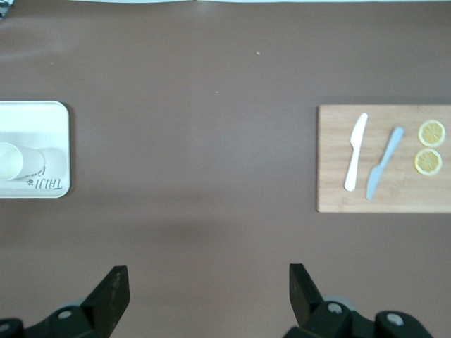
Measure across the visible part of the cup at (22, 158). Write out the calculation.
Actual size ≈ 6.1 cm
Edge pixels: (22, 146), (22, 176)
Size in the image = 176 − 146 = 30 px
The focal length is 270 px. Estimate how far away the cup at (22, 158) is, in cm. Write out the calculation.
Depth = focal length × actual size / size in the image = 270 × 6.1 / 30 = 54.9 cm
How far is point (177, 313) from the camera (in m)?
0.630
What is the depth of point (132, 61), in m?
0.614
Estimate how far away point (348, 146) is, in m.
0.606
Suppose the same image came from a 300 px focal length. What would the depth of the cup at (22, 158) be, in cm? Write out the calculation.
Depth = focal length × actual size / size in the image = 300 × 6.1 / 30 = 61.0 cm
